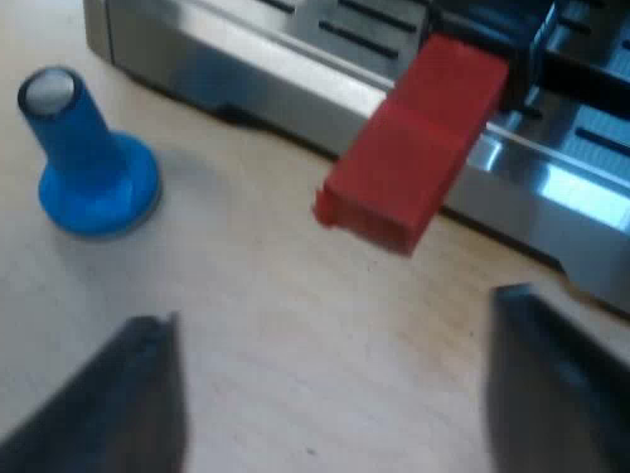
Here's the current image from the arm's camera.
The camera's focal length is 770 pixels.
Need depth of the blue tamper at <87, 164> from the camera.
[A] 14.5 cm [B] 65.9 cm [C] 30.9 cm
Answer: [C]
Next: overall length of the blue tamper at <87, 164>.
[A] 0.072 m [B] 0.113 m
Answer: [A]
